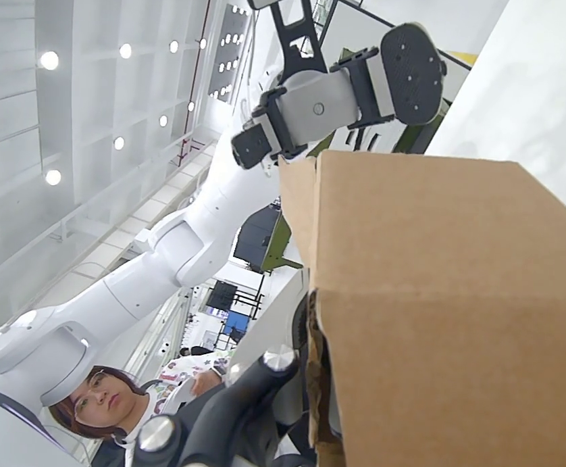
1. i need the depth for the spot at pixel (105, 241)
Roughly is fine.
Roughly 538 centimetres
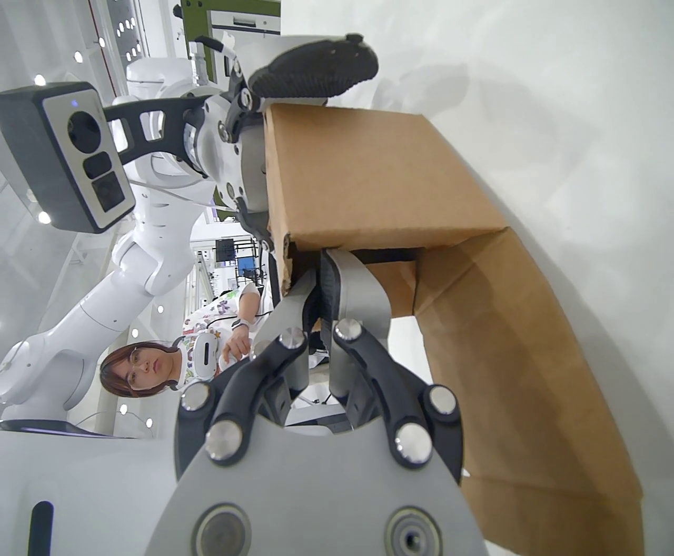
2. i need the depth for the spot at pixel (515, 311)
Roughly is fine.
Roughly 9 centimetres
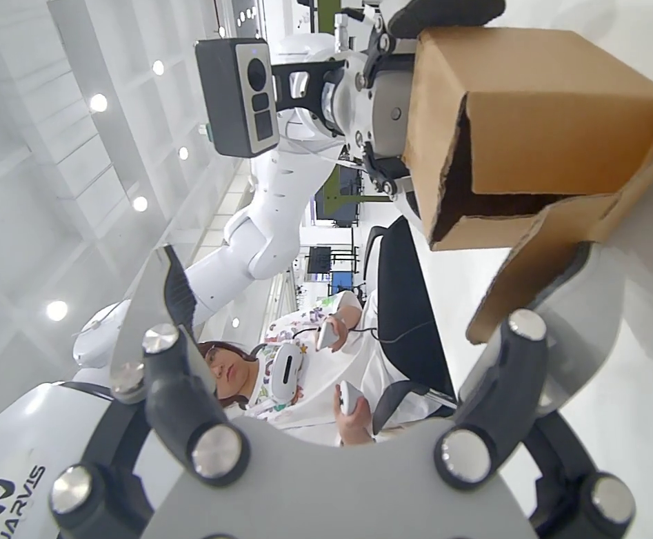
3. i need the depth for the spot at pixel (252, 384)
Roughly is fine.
Roughly 100 centimetres
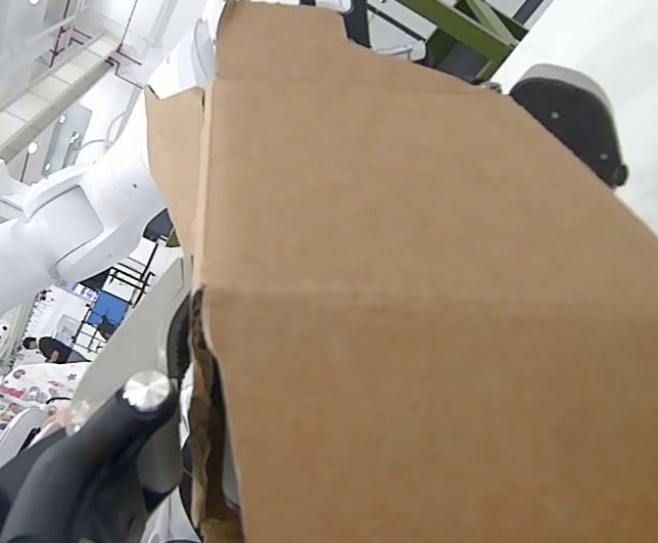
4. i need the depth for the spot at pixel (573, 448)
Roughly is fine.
Roughly 7 centimetres
